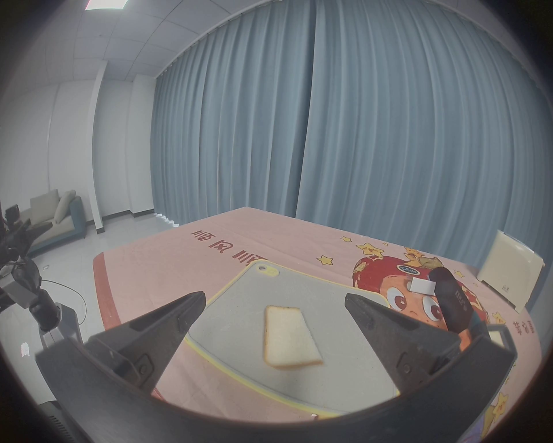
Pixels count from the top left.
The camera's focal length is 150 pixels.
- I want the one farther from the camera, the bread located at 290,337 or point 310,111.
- point 310,111
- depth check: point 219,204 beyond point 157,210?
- no
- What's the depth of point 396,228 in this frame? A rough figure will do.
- 0.8 metres
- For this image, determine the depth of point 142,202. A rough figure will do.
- 2.3 metres
